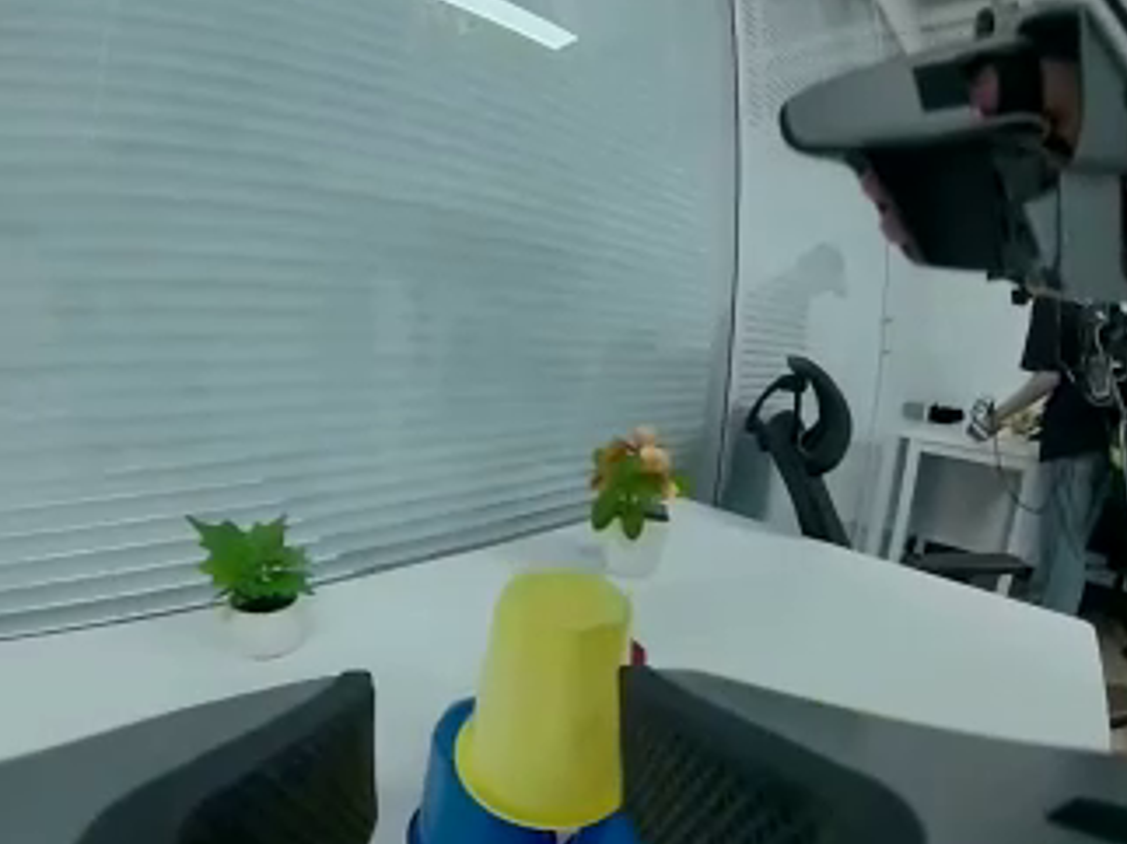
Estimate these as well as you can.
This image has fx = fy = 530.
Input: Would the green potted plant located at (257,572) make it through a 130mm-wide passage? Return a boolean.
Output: true
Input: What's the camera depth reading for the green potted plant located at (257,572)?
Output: approx. 351mm
